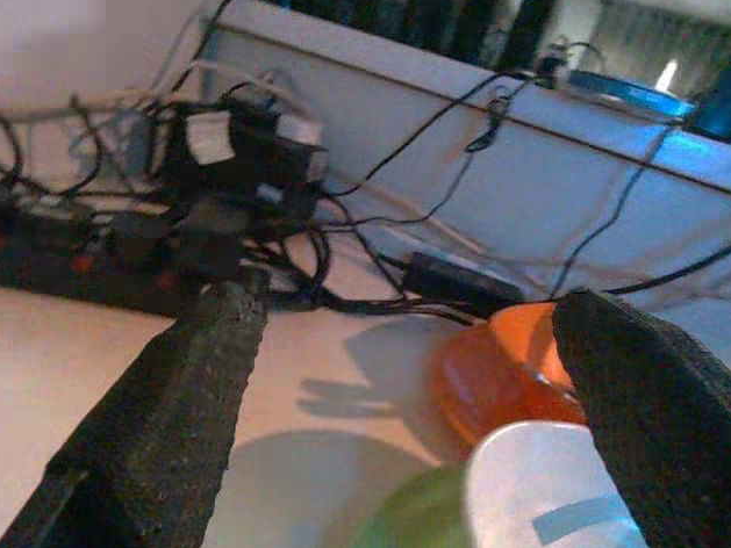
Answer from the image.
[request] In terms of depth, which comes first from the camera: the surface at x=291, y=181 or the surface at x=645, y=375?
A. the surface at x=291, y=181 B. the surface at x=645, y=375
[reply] B
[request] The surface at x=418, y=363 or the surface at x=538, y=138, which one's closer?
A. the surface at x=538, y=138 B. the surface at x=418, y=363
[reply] B
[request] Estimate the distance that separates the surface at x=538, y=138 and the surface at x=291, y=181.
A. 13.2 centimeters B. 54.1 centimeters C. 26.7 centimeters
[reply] C
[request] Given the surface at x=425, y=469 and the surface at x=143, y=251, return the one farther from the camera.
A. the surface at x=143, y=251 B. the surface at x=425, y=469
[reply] A
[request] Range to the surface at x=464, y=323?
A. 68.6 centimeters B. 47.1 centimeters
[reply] B
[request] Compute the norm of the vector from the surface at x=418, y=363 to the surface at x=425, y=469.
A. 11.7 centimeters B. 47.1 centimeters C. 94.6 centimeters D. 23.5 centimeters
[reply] A
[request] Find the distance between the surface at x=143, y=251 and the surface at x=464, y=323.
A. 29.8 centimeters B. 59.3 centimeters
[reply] A
